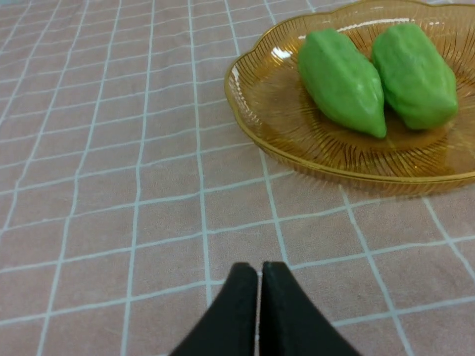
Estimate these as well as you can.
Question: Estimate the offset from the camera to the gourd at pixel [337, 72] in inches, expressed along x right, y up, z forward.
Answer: 2.4, 3.0, 12.2

